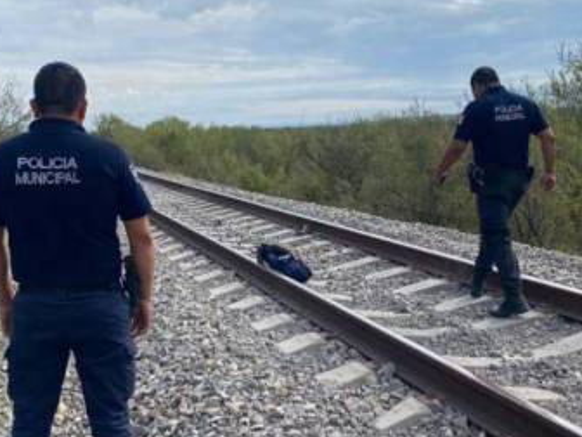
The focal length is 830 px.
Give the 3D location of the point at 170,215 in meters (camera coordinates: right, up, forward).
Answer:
(-2.57, 0.05, 17.75)

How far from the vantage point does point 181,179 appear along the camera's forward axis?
33113 mm

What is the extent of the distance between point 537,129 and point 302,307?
281 cm

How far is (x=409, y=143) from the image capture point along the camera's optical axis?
24.7 metres

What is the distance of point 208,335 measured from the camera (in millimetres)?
7443

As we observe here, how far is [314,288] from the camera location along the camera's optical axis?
926 cm

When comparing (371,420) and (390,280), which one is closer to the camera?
(371,420)

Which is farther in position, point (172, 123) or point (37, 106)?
point (172, 123)

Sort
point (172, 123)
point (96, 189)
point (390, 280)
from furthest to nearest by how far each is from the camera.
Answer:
point (172, 123)
point (390, 280)
point (96, 189)

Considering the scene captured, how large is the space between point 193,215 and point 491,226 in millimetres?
10767

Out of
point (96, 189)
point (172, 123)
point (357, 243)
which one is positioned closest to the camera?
point (96, 189)

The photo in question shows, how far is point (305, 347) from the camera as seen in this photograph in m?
6.93

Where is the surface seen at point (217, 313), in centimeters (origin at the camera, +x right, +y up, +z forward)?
(-75, -96, 846)

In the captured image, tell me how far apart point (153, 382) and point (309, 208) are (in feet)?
39.5

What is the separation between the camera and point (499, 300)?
812cm

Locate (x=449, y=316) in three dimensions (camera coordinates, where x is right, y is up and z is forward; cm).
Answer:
(147, -91, 767)

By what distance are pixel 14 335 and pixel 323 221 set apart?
11032 millimetres

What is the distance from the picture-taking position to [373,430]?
16.6 ft

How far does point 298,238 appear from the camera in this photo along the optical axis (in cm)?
1301

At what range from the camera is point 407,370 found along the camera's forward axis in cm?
593

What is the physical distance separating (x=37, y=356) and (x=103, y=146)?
100 cm

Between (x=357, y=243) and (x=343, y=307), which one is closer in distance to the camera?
(x=343, y=307)

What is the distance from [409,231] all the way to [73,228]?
10125mm
